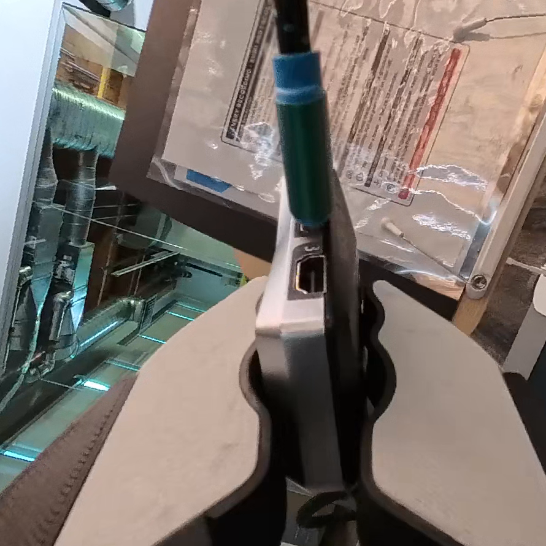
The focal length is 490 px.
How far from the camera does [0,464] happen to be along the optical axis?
4.094 meters

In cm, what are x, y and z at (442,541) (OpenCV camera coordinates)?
(2.3, 3.6, 5.9)

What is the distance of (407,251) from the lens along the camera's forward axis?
0.404 metres

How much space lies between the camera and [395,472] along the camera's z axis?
0.230 ft

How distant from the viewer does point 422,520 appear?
6.2 centimetres

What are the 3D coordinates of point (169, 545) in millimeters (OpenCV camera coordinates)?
(-13, 36, 63)

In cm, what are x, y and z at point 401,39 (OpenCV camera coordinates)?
(10.6, -18.0, 40.0)

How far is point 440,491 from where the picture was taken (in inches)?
2.60

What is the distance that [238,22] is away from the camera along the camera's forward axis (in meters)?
0.449

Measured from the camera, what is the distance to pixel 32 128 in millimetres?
2756

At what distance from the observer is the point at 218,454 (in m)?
0.076

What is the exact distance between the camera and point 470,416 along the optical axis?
0.258 ft
